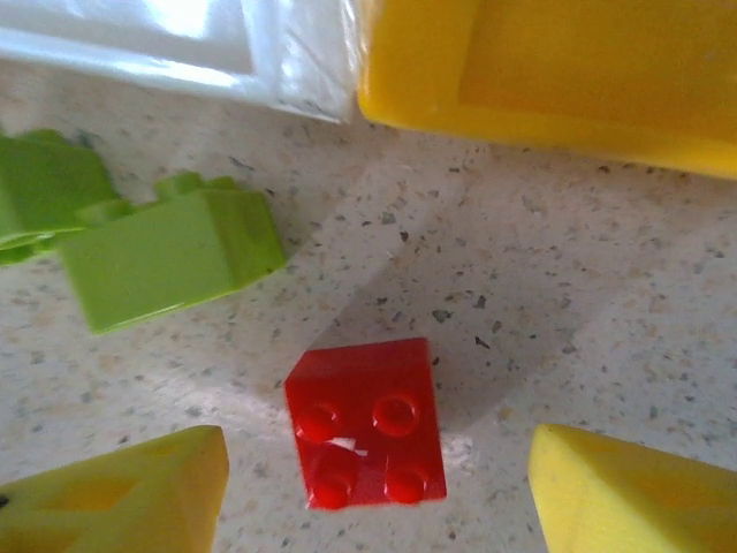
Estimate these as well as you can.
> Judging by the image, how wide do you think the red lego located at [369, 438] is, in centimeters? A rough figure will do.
Best guess: 3 centimeters.
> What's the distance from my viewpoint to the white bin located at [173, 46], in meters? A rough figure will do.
Maybe 0.07 meters.
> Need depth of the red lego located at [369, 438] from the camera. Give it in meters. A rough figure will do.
0.09 meters from the camera.
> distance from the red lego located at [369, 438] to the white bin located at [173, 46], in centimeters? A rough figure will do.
approx 8 centimeters
